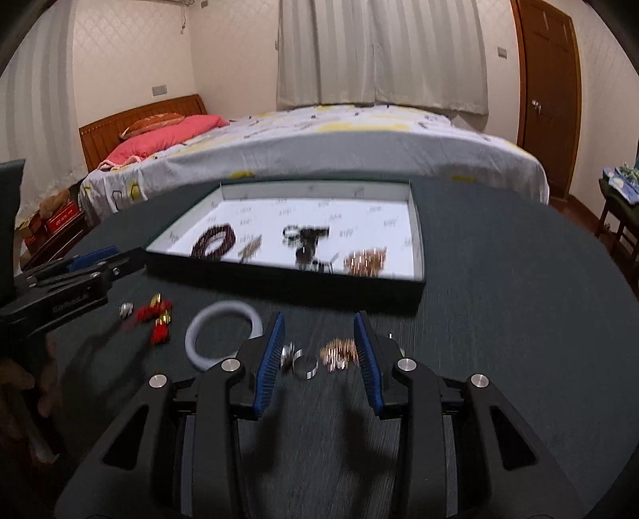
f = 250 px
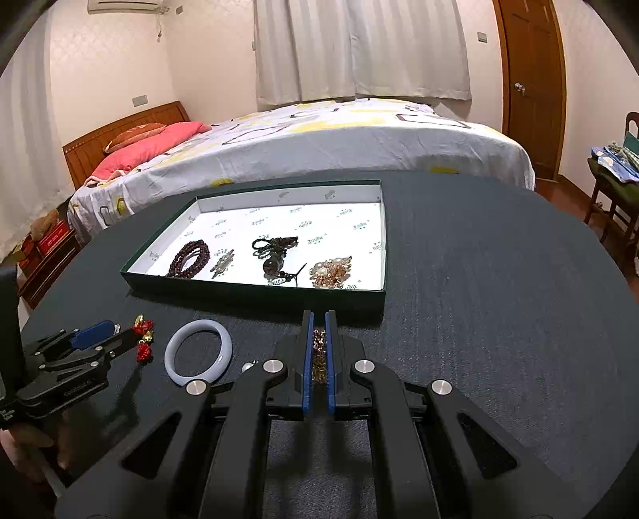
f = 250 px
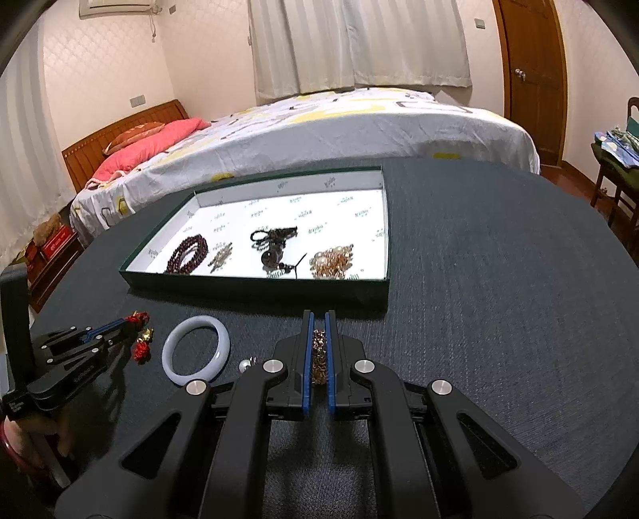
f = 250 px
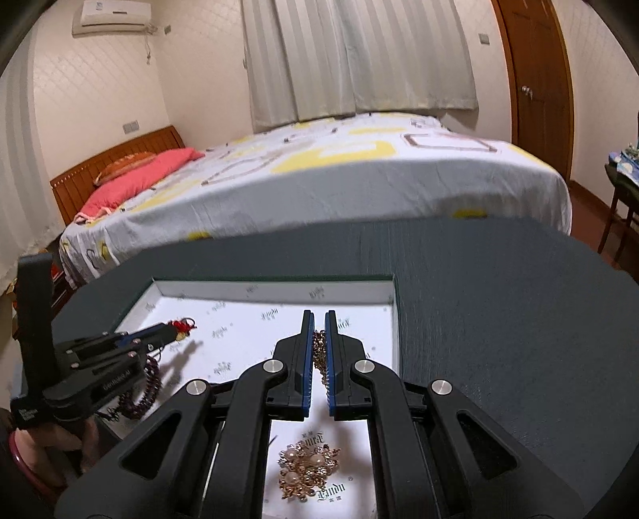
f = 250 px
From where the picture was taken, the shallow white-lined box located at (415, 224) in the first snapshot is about 259 mm away.
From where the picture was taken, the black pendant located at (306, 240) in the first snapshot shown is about 283 mm away.
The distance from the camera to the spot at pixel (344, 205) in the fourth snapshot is 430 mm.
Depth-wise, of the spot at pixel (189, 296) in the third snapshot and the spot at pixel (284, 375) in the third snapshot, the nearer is the spot at pixel (284, 375) in the third snapshot.
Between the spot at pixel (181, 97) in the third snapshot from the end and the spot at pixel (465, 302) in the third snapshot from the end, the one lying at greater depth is the spot at pixel (181, 97) in the third snapshot from the end.
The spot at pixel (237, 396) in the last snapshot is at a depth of 63 mm.
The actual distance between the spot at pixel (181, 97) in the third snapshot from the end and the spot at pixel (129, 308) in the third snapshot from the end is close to 2438 mm.
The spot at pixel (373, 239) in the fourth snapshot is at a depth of 361 mm.
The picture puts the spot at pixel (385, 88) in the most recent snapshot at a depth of 1326 mm.
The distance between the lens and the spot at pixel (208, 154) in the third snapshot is 605 mm.
